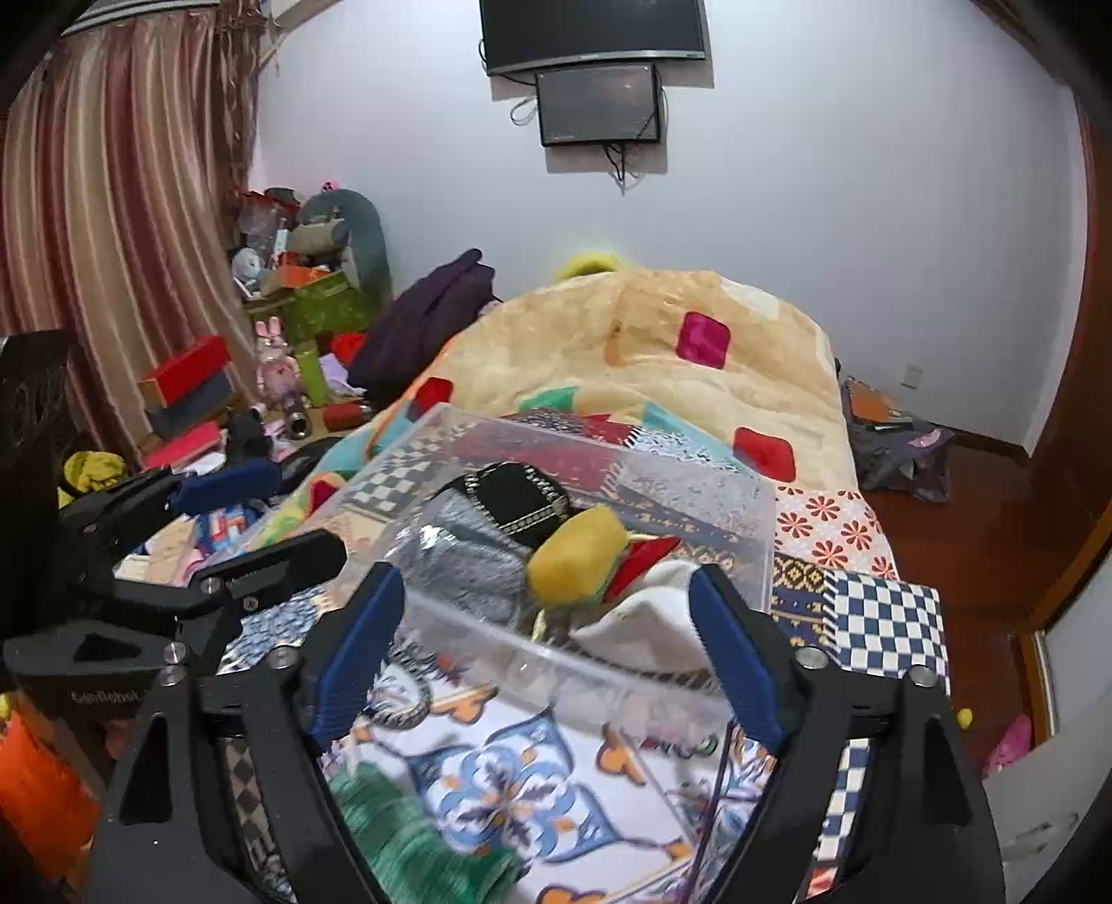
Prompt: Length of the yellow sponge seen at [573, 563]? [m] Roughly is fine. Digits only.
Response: 0.06

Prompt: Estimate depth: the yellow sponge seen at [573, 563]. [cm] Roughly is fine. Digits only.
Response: 19

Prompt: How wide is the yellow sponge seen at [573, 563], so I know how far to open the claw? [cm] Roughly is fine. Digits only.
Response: 4

